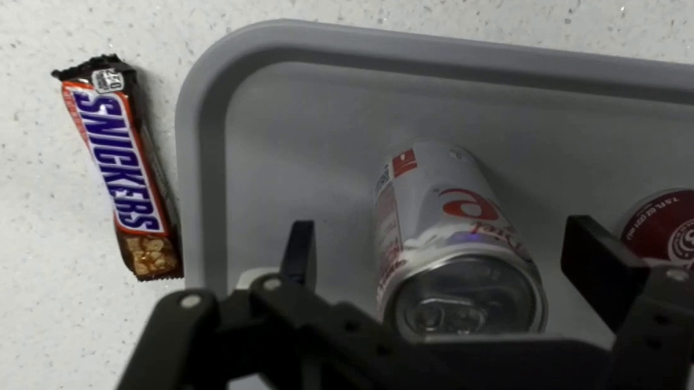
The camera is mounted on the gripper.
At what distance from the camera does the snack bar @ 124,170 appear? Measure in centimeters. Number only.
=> 22.6
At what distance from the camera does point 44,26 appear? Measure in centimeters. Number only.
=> 22.2
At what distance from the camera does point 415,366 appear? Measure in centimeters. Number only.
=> 7.9
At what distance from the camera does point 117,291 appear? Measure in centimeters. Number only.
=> 29.1
